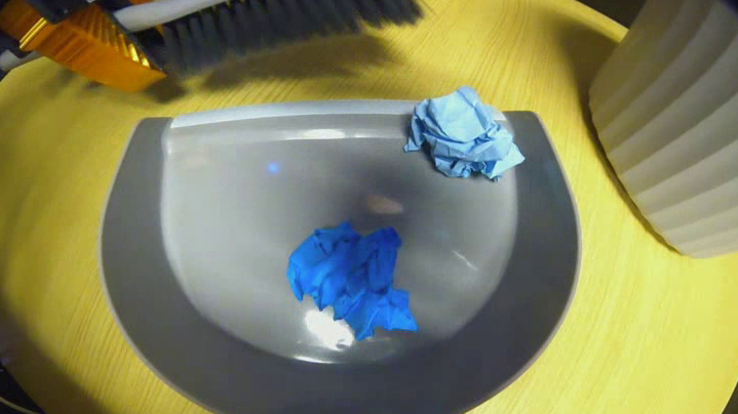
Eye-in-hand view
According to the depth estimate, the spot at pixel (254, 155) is 157 millimeters from the camera.
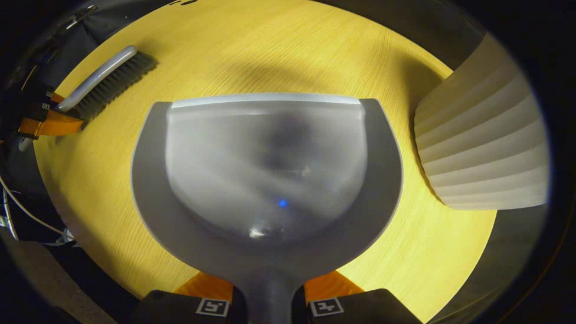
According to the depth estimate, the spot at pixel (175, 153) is 139 millimeters from the camera.
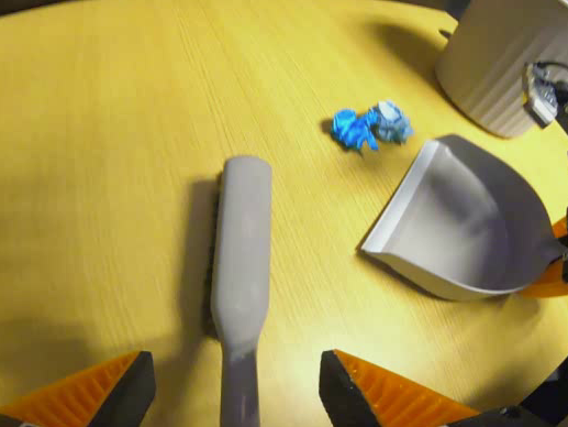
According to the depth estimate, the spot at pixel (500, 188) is 343 millimeters from the camera.
